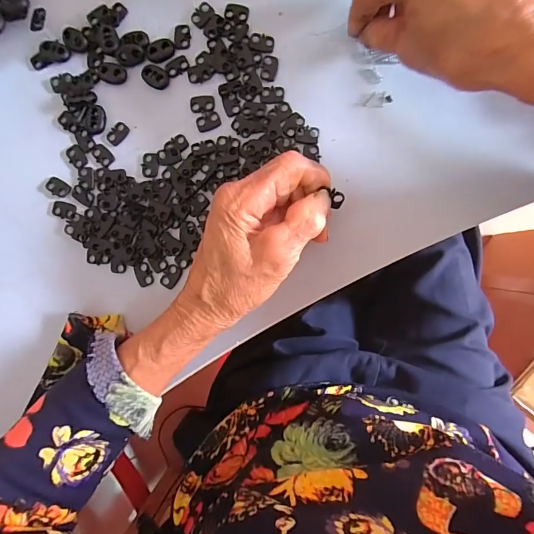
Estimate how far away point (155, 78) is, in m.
0.284
